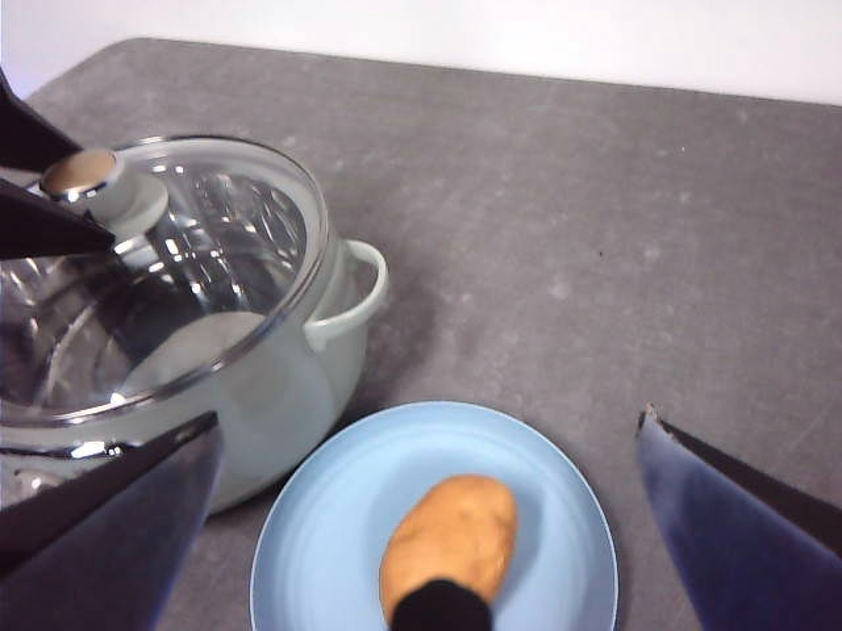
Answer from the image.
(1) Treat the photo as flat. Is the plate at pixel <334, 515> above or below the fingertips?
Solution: below
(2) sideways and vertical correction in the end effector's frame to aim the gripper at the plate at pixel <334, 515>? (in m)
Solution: left 0.060 meters / down 0.179 meters
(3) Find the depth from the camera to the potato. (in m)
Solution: 0.300 meters
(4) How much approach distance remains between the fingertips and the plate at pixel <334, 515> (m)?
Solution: 0.184 meters
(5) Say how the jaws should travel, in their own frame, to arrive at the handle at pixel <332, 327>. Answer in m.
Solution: left 0.054 meters / down 0.053 meters / forward 0.186 meters
